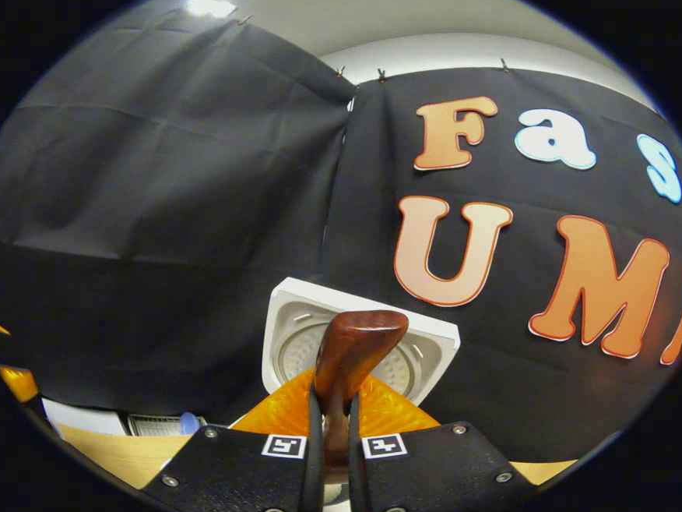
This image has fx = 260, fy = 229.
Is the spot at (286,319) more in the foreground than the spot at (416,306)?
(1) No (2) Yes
2
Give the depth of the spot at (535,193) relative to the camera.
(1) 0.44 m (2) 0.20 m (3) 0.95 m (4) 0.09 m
1
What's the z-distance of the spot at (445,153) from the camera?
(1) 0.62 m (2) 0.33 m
1
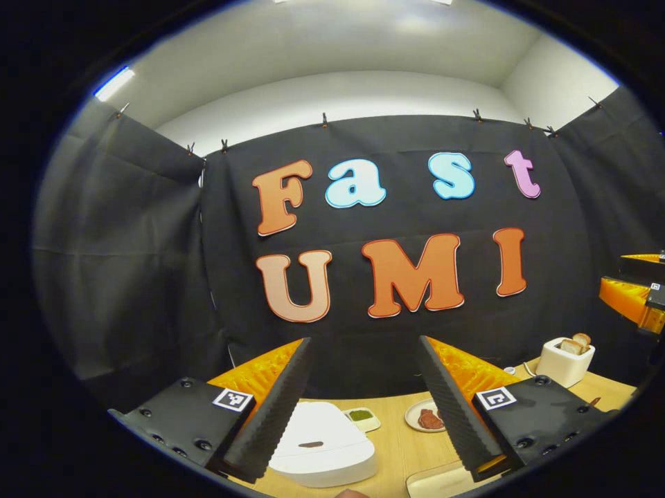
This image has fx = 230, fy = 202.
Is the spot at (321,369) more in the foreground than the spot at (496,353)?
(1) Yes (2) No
2
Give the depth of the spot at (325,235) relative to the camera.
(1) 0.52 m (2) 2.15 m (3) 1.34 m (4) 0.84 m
4
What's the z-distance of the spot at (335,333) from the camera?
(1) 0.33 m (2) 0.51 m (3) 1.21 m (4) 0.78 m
4
